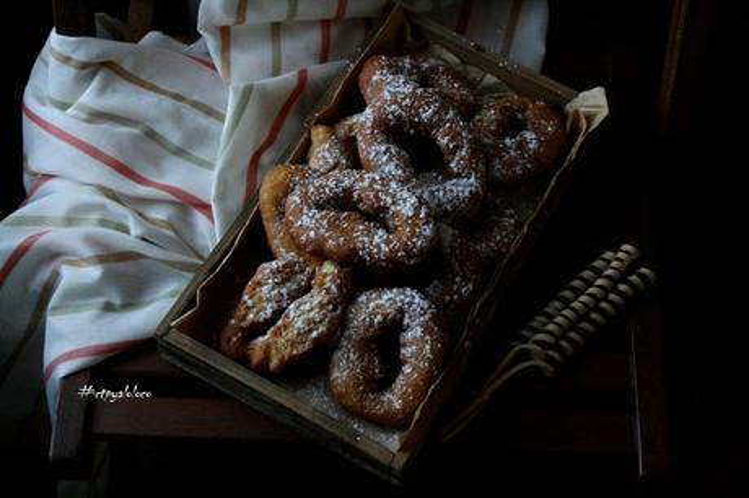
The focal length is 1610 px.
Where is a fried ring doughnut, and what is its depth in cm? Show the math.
Pixel: (357, 220)
Endpoints: (287, 205), (433, 235)
Size in the image = √((433 − 287)² + (235 − 205)²) = 149 px
Actual size ≈ 10.0 cm
Depth = focal length × actual size ÷ size in the image = 1610 × 10.0 ÷ 149 = 108.1 cm
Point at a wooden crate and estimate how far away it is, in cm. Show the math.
Pixel: (251, 251)
Endpoints: (248, 404), (525, 69)
Size in the image = √((525 − 248)² + (404 − 69)²) = 435 px
Actual size ≈ 29.2 cm
Depth = focal length × actual size ÷ size in the image = 1610 × 29.2 ÷ 435 = 108.1 cm
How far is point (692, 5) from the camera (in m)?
1.201
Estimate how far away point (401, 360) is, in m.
1.067
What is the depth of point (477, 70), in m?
1.234
